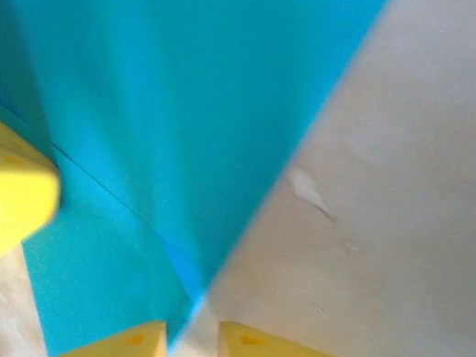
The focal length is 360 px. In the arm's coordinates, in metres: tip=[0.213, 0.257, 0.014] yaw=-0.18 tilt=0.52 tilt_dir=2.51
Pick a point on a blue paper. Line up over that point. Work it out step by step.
Blue paper: at (175, 92)
Going straight down, the gripper lands at: (202, 329)
Error right in the image ≈ -0.006 m
Error up in the image ≈ 0.062 m
Image right, in the arm's axes = (cos(yaw), sin(yaw)) = (cos(-0.18), sin(-0.18)) = (0.984, -0.179)
Image up, in the arm's axes = (-sin(yaw), cos(yaw)) = (0.179, 0.984)
Move = error right × image right + error up × image up = -0.006 × (0.984, -0.179) + 0.062 × (0.179, 0.984) = (0.005, 0.062) m
Target = tip + move = (0.213, 0.257) + (0.005, 0.062) = (0.218, 0.319) m
Length of the move = √(0.005² + 0.062²) = 0.062 m
Lined up before moving (within 0.02 m)? 0.062 ≥ 0.02, so no
